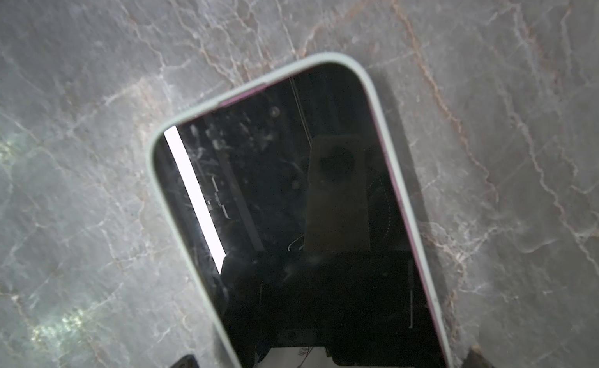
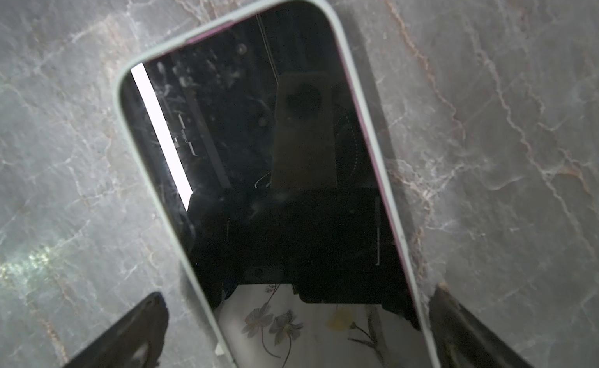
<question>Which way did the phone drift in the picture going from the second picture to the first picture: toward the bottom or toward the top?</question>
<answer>toward the bottom</answer>
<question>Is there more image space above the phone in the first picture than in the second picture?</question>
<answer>yes</answer>
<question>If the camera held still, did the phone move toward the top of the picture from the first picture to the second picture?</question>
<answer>yes</answer>
